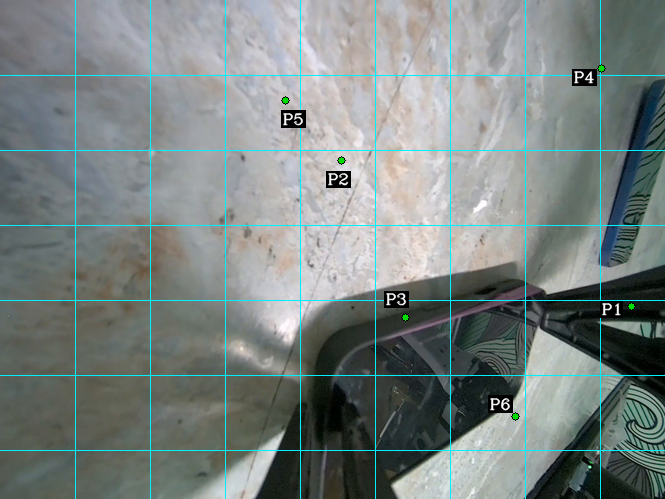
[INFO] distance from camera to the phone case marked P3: 11.2 cm
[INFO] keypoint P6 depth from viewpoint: 22.6 cm
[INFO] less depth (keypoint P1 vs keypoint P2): keypoint P2
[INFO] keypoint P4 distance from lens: 18.3 cm
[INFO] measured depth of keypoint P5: 7.5 cm
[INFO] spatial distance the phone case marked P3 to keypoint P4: 20.3 cm
